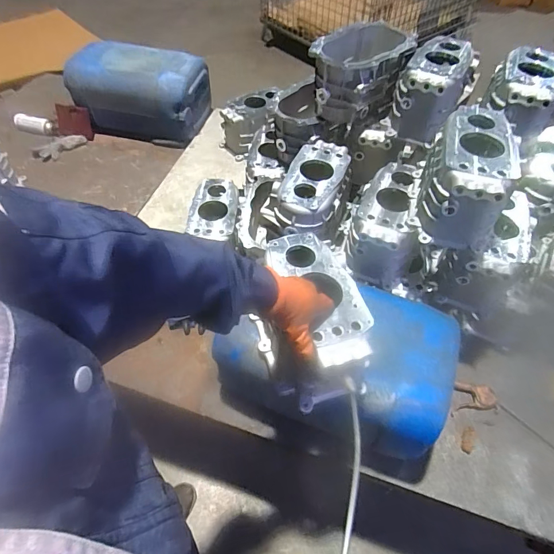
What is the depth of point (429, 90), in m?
0.872
